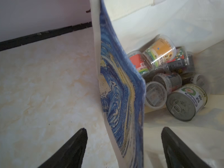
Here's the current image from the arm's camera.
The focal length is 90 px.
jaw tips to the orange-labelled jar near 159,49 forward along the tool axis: 0.172 m
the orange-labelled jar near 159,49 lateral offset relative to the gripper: right 0.088 m
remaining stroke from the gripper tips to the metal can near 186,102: 0.126 m
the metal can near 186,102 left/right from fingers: right 0.160 m
